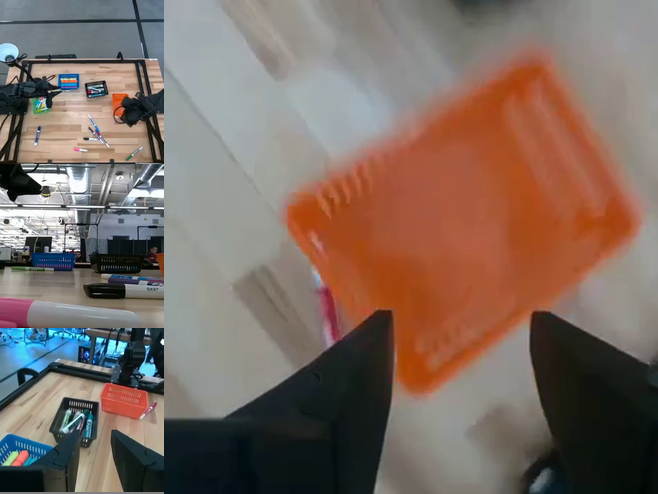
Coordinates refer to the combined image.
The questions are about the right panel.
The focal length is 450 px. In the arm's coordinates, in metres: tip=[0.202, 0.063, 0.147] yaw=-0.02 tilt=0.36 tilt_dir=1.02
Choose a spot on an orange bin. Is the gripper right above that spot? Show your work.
Orange bin: at (461, 254)
Going straight down, the gripper lands at: (386, 266)
Offset right in the picture ≈ 0.047 m
Offset up in the picture ≈ 0.007 m
Picture right, in the arm's axes = (cos(yaw), sin(yaw)) = (cos(-0.02), sin(-0.02)) = (1.000, -0.020)
Picture up, in the arm's axes = (-sin(yaw), cos(yaw)) = (0.020, 1.000)
Move = offset right × picture right + offset up × picture up = 0.047 × (1.000, -0.020) + 0.007 × (0.020, 1.000) = (0.047, 0.006) m
New position = tip + move = (0.202, 0.063) + (0.047, 0.006) = (0.249, 0.069) m
Length of the move = √(0.047² + 0.006²) = 0.047 m
Lined up (within 0.02 m)? 0.047 ≥ 0.02, so no
